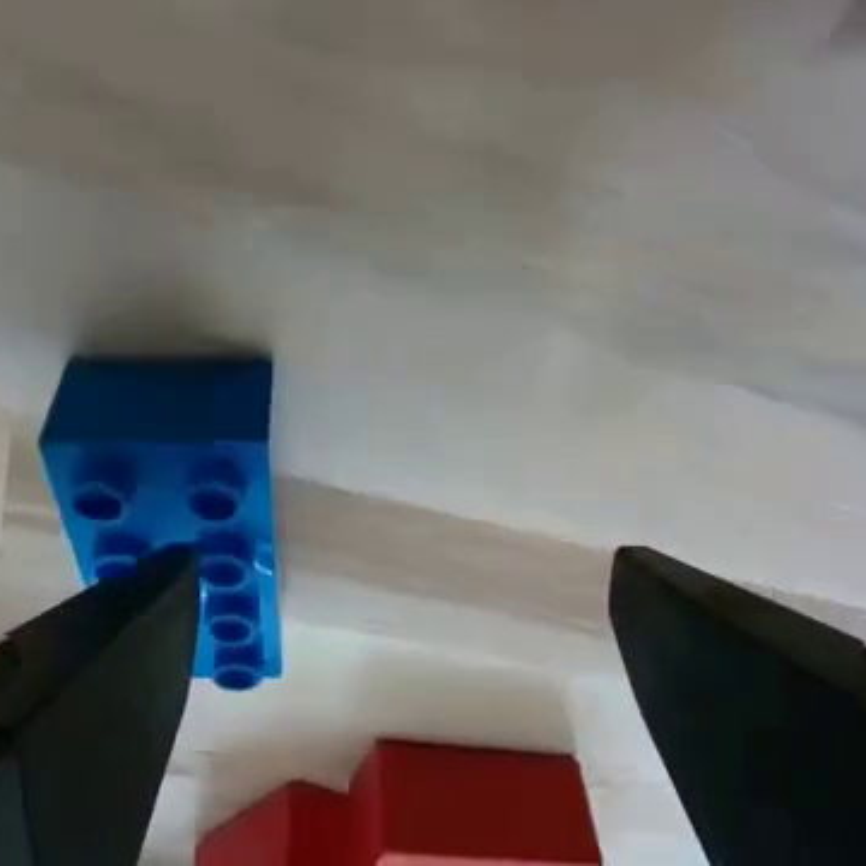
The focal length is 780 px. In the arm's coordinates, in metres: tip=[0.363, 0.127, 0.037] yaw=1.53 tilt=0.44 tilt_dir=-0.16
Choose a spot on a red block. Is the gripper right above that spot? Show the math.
Red block: pixel (455, 804)
Going straight down, the gripper lands at: (407, 416)
Gap right in the picture ~ 0.020 m
Gap up in the picture ~ -0.123 m
Picture right, in the arm's axes = (cos(yaw), sin(yaw)) = (cos(1.53), sin(1.53)) = (0.041, 0.999)
Picture up, in the arm's axes = (-sin(yaw), cos(yaw)) = (-0.999, 0.041)
Move = gap right * picture right + gap up * picture up = 0.020 * (0.041, 0.999) + (-0.123) * (-0.999, 0.041) = (0.124, 0.015) m
New position = tip + move = (0.363, 0.127) + (0.124, 0.015) = (0.487, 0.142) m
Distance to move = sqrt(0.124**2 + 0.015**2) = 0.125 m
Lined up (within 0.02 m)? 0.125 >= 0.02, so no
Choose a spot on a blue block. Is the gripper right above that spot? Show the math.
Blue block: pixel (155, 434)
Going straight down, the gripper lands at: (407, 416)
Gap right in the picture ~ -0.037 m
Gap up in the picture ~ 0.016 m, ignoring height (the point only appears below the landing spot because of the viewpoint)
Picture right, in the arm's axes = (cos(yaw), sin(yaw)) = (cos(1.53), sin(1.53)) = (0.041, 0.999)
Picture up, in the arm's axes = (-sin(yaw), cos(yaw)) = (-0.999, 0.041)
Move = gap right * picture right + gap up * picture up = -0.037 * (0.041, 0.999) + 0.016 * (-0.999, 0.041) = (-0.018, -0.036) m
New position = tip + move = (0.363, 0.127) + (-0.018, -0.036) = (0.345, 0.091) m
Distance to move = sqrt((-0.018)**2 + (-0.036)**2) = 0.040 m
Lined up (within 0.02 m)? 0.040 >= 0.02, so no
